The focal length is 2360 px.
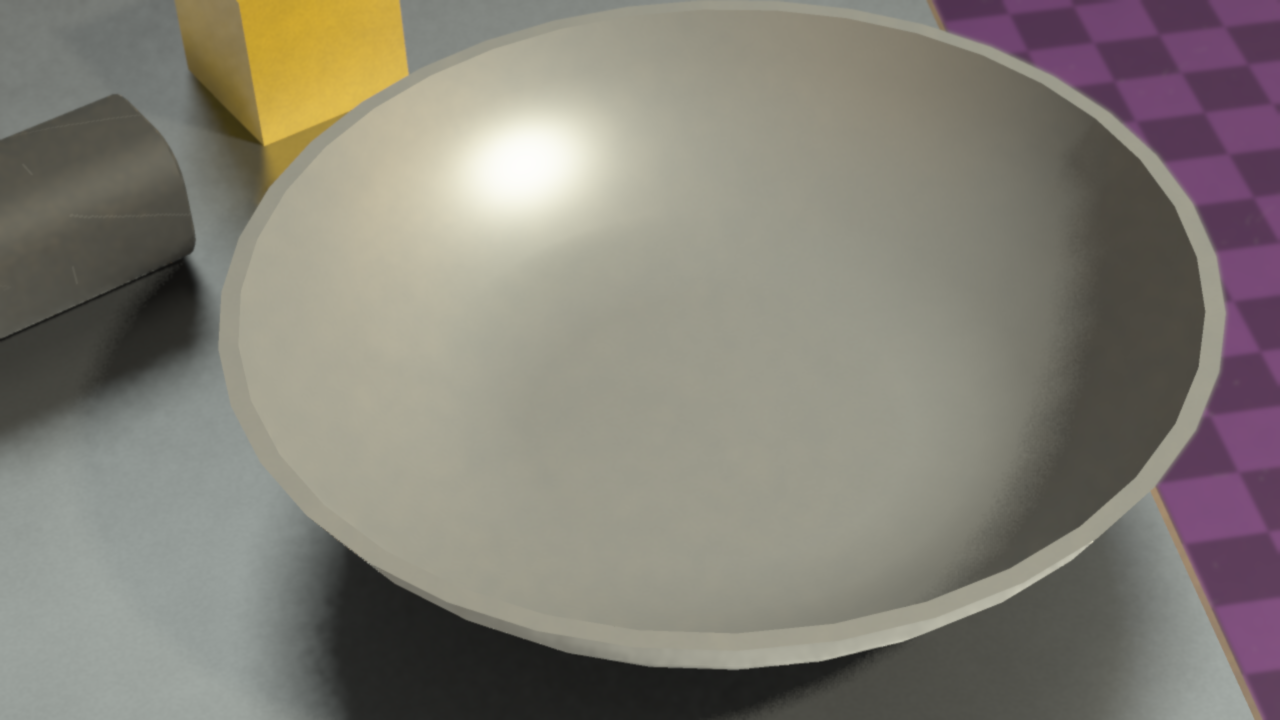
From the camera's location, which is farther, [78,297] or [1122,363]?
[78,297]

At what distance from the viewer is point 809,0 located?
1.575 ft

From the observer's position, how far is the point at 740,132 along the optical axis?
419 mm

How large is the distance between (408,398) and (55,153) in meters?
0.079

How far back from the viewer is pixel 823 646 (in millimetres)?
308

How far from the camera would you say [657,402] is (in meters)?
0.386

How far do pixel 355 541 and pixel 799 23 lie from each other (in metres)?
0.142

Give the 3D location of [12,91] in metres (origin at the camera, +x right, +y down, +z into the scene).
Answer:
(-0.124, -0.053, 0.467)

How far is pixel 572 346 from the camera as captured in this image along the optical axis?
39.7 centimetres

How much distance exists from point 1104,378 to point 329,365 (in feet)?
0.399

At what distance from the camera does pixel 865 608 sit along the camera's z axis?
34.3cm

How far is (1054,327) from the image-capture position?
38.3cm

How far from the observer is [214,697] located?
34.8cm

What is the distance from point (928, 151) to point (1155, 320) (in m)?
0.061

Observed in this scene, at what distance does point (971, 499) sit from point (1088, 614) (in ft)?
0.084

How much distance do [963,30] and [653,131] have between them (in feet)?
4.991

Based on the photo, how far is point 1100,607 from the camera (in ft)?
1.162

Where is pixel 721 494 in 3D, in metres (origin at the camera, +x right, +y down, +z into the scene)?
(0.013, 0.021, 0.369)

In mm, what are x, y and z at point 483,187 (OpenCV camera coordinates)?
(-27, -30, 409)
